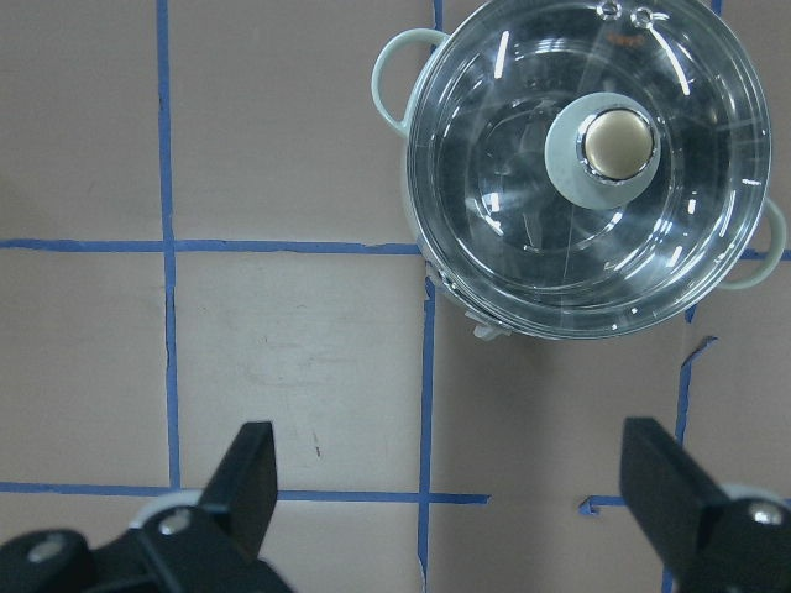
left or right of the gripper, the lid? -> right
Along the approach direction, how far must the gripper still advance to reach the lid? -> 187 mm
